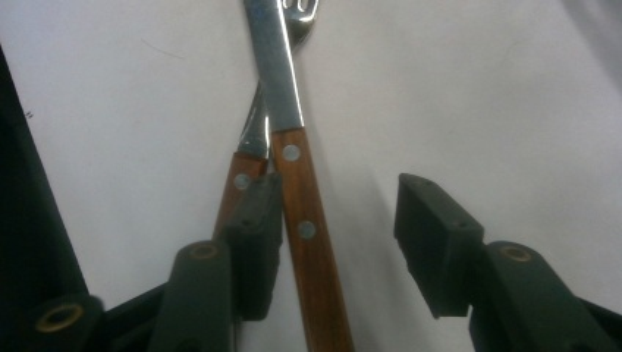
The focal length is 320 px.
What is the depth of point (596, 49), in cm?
12.5
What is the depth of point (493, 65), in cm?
12.6
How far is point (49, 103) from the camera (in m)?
0.133
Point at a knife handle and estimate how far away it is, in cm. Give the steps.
Position in the image: (324, 317)
Endpoints: (291, 246), (329, 237)
Size in the image = sqrt((329 - 291)^2 + (246 - 237)^2) = 39 px
Real size ≈ 1.4 cm
Depth = focal length * real size / size in the image = 320 * 1.4 / 39 = 11.5 cm
